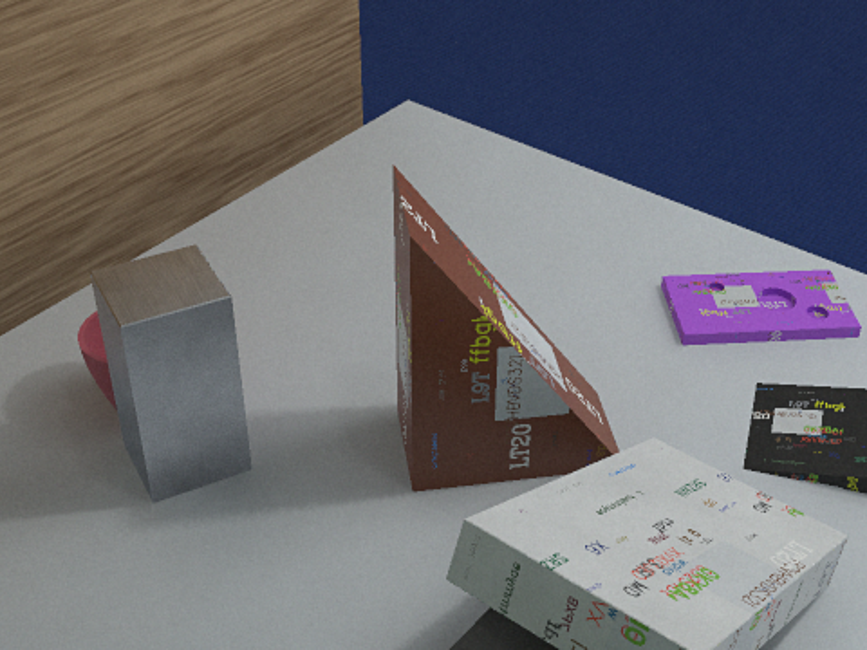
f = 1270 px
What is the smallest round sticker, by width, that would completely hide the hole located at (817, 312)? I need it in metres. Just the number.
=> 0.015
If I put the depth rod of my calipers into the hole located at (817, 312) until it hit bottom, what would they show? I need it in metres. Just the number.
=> 0.005
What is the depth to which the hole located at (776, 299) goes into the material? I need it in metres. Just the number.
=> 0.006
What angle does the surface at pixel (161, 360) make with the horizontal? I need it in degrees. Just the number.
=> 90
